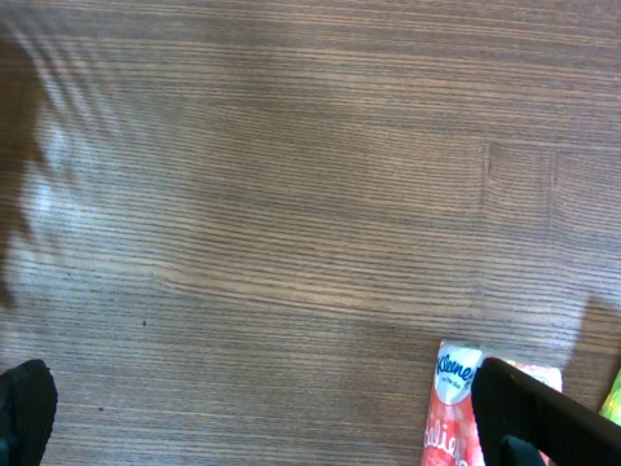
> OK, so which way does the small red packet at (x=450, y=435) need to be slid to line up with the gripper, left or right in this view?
Left.
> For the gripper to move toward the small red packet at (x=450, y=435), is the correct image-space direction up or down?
Down.
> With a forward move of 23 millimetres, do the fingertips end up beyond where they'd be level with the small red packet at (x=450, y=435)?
No.
